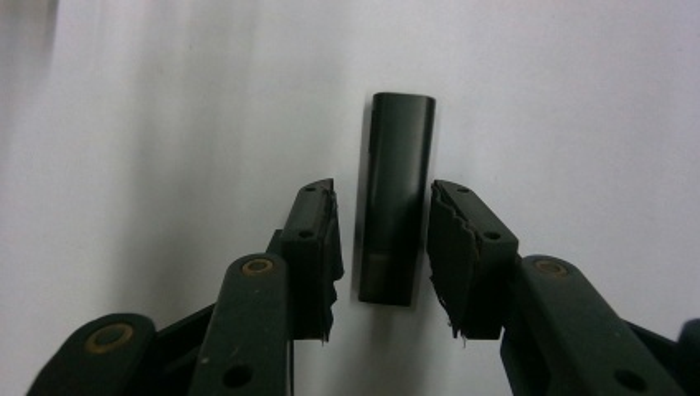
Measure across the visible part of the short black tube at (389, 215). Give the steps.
Actual span ≈ 6.2 cm
Edge pixels: (381, 304), (402, 94)
Span in the image = √((402 - 381)² + (304 - 94)²) = 211 px
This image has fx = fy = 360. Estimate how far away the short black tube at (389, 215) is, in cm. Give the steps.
Distance from the camera = focal length · actual span / span in the image = 360 · 6.2 / 211 = 10.6 cm
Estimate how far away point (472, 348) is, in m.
0.112
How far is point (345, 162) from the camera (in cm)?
11.2
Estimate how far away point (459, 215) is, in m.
0.080
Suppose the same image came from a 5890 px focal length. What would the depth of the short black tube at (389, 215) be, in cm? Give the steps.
Distance from the camera = focal length · actual span / span in the image = 5890 · 6.2 / 211 = 173.1 cm
